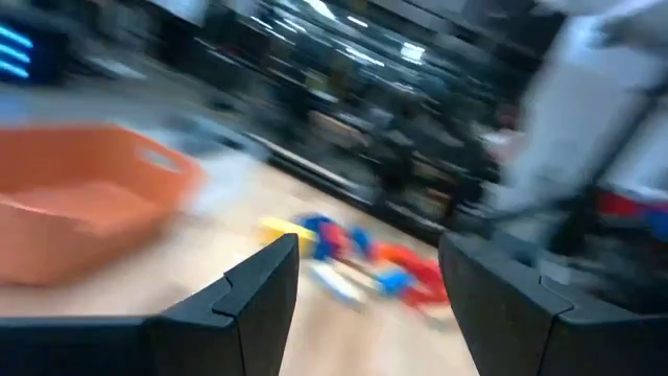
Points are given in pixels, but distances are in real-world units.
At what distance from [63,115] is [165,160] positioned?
2290mm

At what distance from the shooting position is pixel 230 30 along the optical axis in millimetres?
3244

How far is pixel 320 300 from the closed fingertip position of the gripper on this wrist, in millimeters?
278

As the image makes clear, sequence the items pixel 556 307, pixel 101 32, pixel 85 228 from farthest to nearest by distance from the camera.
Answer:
pixel 101 32
pixel 85 228
pixel 556 307

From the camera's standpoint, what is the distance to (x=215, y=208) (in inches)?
18.04

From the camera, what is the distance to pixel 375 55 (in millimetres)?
2973

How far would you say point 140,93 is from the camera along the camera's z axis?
311.7 cm

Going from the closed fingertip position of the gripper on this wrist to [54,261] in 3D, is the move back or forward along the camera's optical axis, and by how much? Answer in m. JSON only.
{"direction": "forward", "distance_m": 0.151}

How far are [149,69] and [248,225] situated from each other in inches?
147.69

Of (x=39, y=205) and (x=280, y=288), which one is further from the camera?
(x=39, y=205)

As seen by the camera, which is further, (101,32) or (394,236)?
(101,32)

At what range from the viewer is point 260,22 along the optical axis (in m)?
3.166

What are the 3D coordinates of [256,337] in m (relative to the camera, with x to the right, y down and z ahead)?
(-0.016, 0.029, 0.067)

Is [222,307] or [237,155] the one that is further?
[237,155]

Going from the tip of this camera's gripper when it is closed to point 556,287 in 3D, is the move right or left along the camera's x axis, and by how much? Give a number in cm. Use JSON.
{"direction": "right", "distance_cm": 3.5}

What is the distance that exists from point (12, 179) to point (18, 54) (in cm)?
353.6

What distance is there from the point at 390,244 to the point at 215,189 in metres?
0.291

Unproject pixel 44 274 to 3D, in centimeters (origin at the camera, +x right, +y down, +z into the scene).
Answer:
(-22.8, 6.5, 26.0)

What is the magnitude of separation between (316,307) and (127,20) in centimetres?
389.9

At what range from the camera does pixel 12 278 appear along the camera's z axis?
0.253 metres

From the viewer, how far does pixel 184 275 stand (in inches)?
12.76

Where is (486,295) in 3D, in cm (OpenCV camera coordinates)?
(3.5, 2.4, 7.8)

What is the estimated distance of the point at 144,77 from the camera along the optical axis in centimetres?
345.7

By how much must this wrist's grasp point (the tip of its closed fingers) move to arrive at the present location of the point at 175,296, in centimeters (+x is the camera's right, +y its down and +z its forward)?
(-15.3, 7.4, 18.8)

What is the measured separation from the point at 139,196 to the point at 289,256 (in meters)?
0.400

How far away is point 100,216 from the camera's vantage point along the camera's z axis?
1.135 ft

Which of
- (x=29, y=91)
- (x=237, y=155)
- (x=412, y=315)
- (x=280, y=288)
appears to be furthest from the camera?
(x=29, y=91)
